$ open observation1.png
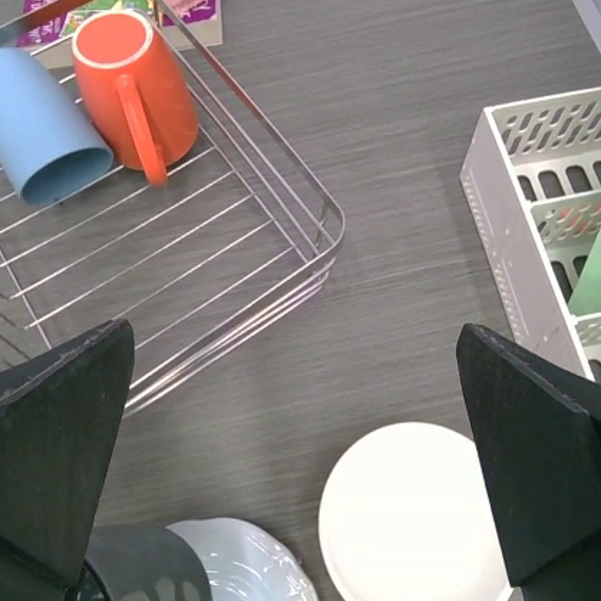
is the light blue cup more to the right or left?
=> Left
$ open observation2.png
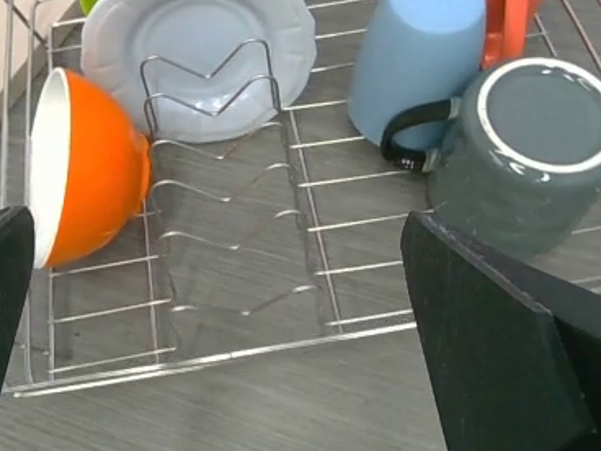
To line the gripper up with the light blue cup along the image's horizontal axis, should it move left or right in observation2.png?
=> Right
